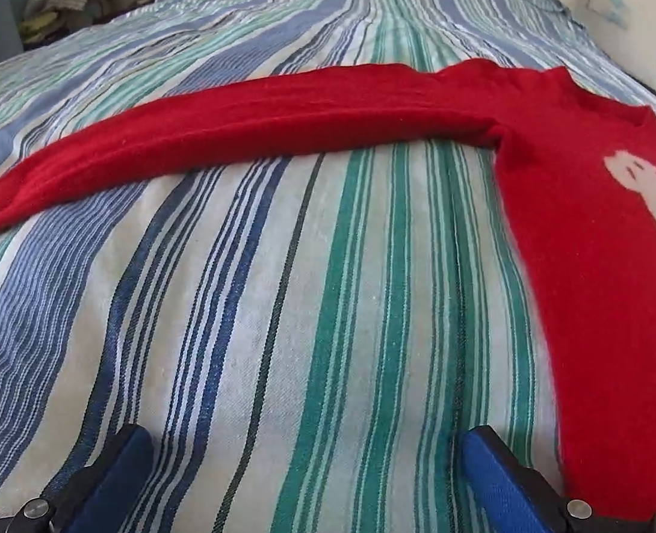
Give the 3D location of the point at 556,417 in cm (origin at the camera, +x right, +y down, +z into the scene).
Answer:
(7.1, 4.2, 9.1)

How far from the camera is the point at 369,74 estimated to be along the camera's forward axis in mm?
242

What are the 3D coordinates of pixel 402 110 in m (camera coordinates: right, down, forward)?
(0.040, -0.084, 0.184)

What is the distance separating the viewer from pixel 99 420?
0.082 metres

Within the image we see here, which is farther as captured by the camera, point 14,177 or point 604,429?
point 14,177

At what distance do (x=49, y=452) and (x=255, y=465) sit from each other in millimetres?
62

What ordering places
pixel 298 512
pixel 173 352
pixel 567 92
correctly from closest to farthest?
pixel 298 512 < pixel 173 352 < pixel 567 92

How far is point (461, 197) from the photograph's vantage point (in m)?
0.160

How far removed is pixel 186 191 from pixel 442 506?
14.8cm

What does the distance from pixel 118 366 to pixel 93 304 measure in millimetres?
29

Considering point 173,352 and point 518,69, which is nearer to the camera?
point 173,352

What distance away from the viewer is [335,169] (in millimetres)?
164

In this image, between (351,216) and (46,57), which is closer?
(351,216)

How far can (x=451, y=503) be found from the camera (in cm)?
7.4

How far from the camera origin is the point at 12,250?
0.417 ft

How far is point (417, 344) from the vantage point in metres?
0.105

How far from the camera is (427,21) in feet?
2.072

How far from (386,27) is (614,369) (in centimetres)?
49.0

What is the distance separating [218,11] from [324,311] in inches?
30.28

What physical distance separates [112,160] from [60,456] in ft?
0.443

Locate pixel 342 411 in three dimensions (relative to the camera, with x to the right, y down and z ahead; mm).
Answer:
(4, 37, 90)

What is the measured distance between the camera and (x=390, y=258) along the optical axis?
128 millimetres

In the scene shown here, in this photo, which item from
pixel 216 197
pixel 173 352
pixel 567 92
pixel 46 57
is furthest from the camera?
pixel 46 57
